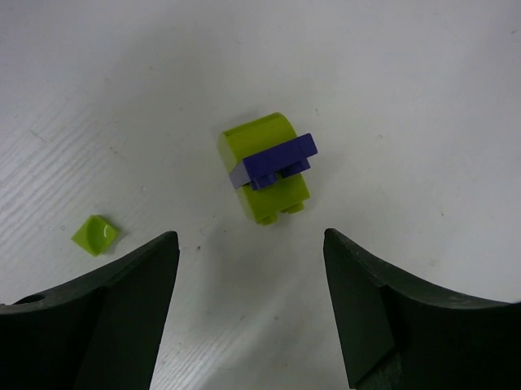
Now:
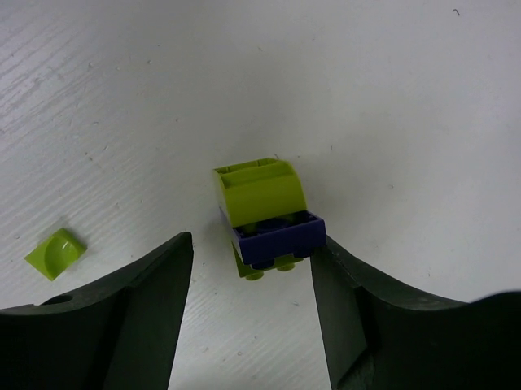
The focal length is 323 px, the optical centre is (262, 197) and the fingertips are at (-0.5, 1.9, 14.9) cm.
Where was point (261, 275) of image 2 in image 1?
[274, 217]
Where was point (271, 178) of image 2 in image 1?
[265, 122]
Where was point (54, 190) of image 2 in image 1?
[89, 182]
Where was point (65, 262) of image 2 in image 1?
[105, 241]
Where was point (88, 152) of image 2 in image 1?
[112, 147]
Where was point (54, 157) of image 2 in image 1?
[85, 155]
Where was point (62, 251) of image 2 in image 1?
[101, 231]
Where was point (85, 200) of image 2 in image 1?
[115, 187]
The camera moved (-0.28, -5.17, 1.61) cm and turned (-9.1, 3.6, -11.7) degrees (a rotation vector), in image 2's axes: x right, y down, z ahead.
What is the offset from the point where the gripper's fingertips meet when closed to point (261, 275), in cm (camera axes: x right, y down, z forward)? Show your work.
In image 1: (274, 217)
Lens distortion: small
With the camera's turn undone = (274, 217) rotated by (9.1, -3.6, 11.7) degrees = (255, 166)
Shift in y = 166 - 275 = -109 px
Pixels from centre = 166 - 197 = -31 px
Depth = (focal length * move down - pixels from centre * move ahead) / shift = (323 * (-5.17) - (-31) * 1.61) / (-109) = (-1669.91 - (-49.91)) / (-109) = -1620 / (-109) = 14.9 cm
Right of the camera = (x - centre x) * depth / focal length = (261 - 262) * 14.9 / 323 = 0.0 cm
Down from the camera = (y - centre y) * depth / focal length = (275 - 197) * 14.9 / 323 = 3.6 cm
Offset = (right, down, depth) - fingertips = (0.0, 3.6, 14.9) - (-0.5, 1.9, 14.9) = (0.5, 1.7, 0.0) cm
Is that point where the fingertips would close? maybe
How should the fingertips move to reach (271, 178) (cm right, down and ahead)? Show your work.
In image 1: (265, 122)
Lens distortion: small
With the camera's turn undone = (265, 122) rotated by (9.1, -3.6, 11.7) degrees = (266, 66)
Shift in y = 66 - 178 = -112 px
Pixels from centre = 66 - 197 = -131 px
Depth = (focal length * move down - pixels from centre * move ahead) / shift = (323 * (-5.17) - (-131) * 1.61) / (-112) = (-1669.91 - (-210.91)) / (-112) = -1459 / (-112) = 13.0 cm
Right of the camera = (x - centre x) * depth / focal length = (271 - 262) * 13.0 / 323 = 0.4 cm
Down from the camera = (y - centre y) * depth / focal length = (178 - 197) * 13.0 / 323 = -0.8 cm
Offset = (right, down, depth) - fingertips = (0.4, -0.8, 13.0) - (-0.5, 1.9, 14.9) = (0.9, -2.7, -1.9) cm
Is that point where the fingertips would close? no
